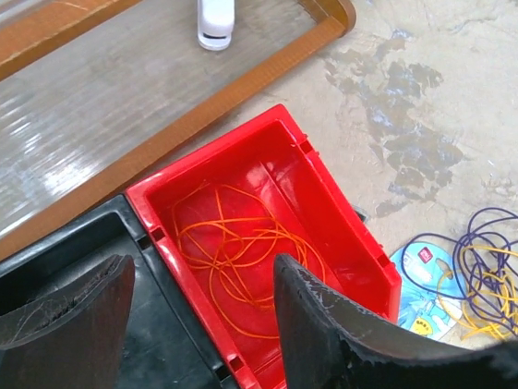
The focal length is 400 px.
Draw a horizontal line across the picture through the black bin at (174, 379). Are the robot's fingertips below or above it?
above

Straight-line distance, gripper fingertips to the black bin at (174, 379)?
approx 19.2 cm

